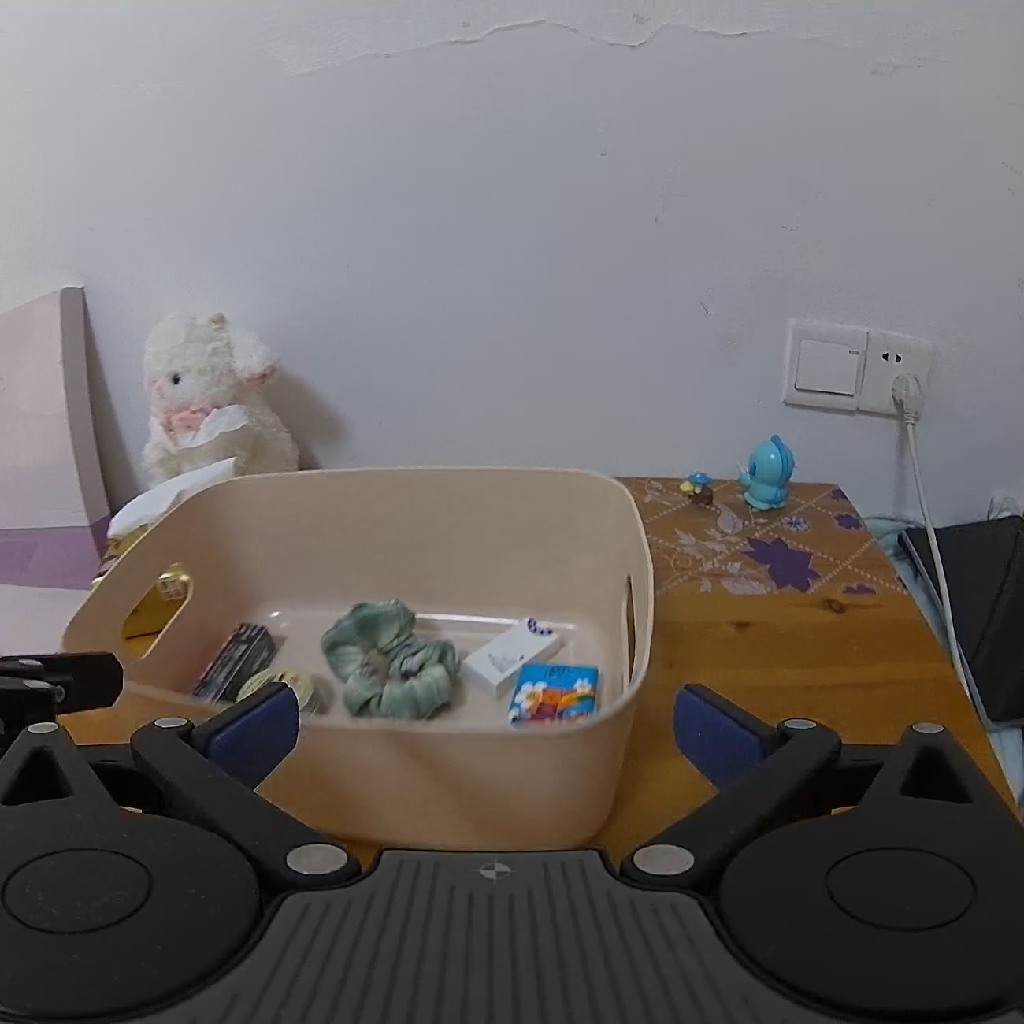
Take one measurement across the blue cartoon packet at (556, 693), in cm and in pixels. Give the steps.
Real size ≈ 5.0 cm
Edge pixels: (512, 693), (597, 693)
Size in pixels = 597 - 512 = 85 px
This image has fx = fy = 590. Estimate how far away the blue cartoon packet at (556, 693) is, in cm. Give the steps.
Distance = focal length · real size / size in pixels = 590 · 5.0 / 85 = 34.7 cm
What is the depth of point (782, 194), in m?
0.432
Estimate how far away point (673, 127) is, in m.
0.414
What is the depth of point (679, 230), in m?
0.469
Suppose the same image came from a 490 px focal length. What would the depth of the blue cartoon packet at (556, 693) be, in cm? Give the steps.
Distance = focal length · real size / size in pixels = 490 · 5.0 / 85 = 28.8 cm
